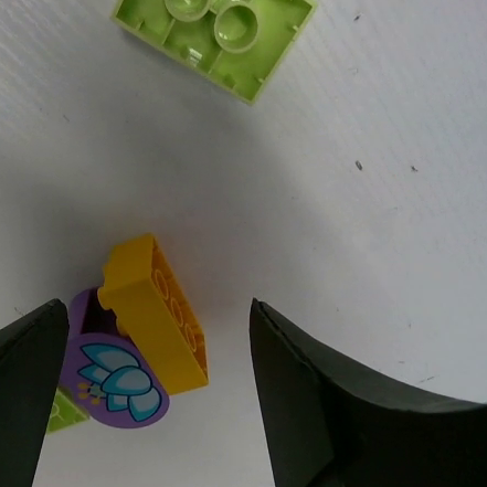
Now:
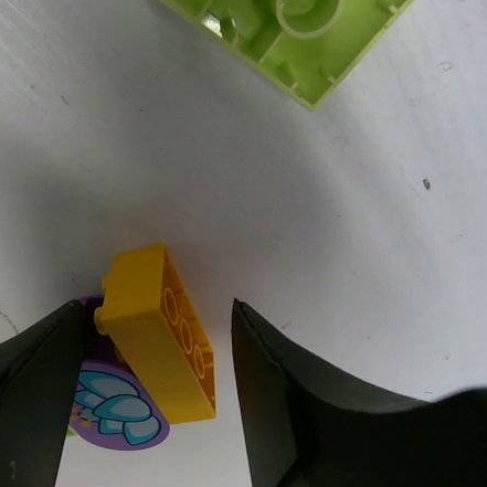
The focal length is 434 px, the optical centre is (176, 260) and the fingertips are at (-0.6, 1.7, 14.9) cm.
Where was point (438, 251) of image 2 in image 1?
[381, 223]
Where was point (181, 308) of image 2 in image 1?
[172, 291]
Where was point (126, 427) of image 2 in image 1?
[131, 402]
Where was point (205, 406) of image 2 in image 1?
[199, 375]
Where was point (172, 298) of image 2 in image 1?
[163, 280]
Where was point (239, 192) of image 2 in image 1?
[209, 183]
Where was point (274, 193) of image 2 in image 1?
[237, 182]
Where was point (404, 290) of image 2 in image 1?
[360, 262]
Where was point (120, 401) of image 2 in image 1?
[124, 373]
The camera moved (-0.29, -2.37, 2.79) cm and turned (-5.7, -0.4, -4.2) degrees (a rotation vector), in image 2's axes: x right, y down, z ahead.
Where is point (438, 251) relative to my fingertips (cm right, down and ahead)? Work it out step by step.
Match in image 1: (381, 223)
Lens distortion: small
Corrected for the turn = (381, 223) rotated by (5.7, 0.4, 4.2) degrees = (391, 194)
Shift in y = 194 - 251 = -57 px
Pixels from centre = 194 - 260 = -66 px
Depth = (focal length * move down - pixels from centre * move ahead) / shift = (434 * (-2.37) - (-66) * 2.79) / (-57) = (-1028.58 - (-184.14)) / (-57) = -844.44 / (-57) = 14.8 cm
Right of the camera ≈ 9.1 cm
Down from the camera ≈ -0.3 cm
Offset = (right, down, depth) - fingertips = (9.1, -0.3, 14.8) - (-0.6, 1.7, 14.9) = (9.7, -2.0, -0.1) cm
Between the fingers? no
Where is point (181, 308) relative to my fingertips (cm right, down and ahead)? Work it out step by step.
Match in image 1: (172, 291)
Lens distortion: small
Corrected for the turn = (172, 291) rotated by (5.7, 0.4, 4.2) degrees = (174, 248)
Shift in y = 248 - 308 = -60 px
Pixels from centre = 248 - 260 = -12 px
Depth = (focal length * move down - pixels from centre * move ahead) / shift = (434 * (-2.37) - (-12) * 2.79) / (-60) = (-1028.58 - (-33.48)) / (-60) = -995.1 / (-60) = 16.6 cm
Right of the camera = (x - centre x) * depth / focal length = (181 - 176) * 16.6 / 434 = 0.2 cm
Down from the camera = (y - centre y) * depth / focal length = (308 - 260) * 16.6 / 434 = 1.8 cm
Offset = (right, down, depth) - fingertips = (0.2, 1.8, 16.6) - (-0.6, 1.7, 14.9) = (0.8, 0.1, 1.7) cm
Between the fingers? maybe
